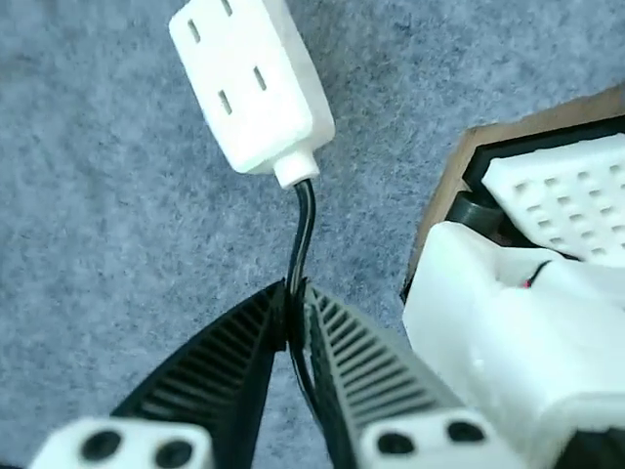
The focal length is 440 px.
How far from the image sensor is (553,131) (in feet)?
0.50

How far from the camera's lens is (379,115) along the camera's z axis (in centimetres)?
15.4

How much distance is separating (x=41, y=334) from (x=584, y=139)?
9.19 inches

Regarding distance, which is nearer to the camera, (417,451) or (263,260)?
(417,451)

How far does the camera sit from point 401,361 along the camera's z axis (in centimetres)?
9.7

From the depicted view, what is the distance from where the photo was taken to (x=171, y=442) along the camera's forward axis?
73mm

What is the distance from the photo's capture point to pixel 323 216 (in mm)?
171

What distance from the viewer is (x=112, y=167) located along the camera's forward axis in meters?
0.17

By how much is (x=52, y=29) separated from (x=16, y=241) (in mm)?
86

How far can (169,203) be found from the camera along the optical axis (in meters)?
0.17

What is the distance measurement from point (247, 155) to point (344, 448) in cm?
7.4

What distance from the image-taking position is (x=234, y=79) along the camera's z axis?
11.6cm

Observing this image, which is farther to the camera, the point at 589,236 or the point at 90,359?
the point at 90,359

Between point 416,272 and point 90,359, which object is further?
point 90,359

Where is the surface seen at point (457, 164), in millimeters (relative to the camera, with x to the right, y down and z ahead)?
(53, -26, 160)

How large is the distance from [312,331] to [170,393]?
0.135 feet

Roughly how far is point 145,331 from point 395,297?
111 millimetres

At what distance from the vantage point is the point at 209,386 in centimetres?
9.1

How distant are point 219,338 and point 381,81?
0.10 meters

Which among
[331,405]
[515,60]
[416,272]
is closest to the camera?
[331,405]

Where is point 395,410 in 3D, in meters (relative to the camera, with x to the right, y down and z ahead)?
(0.016, 0.034, 0.085)

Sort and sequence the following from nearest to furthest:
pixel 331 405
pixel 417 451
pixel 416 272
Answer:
pixel 417 451 → pixel 331 405 → pixel 416 272

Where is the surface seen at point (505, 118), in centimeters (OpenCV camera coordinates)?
(6.6, -4.0, 15.2)
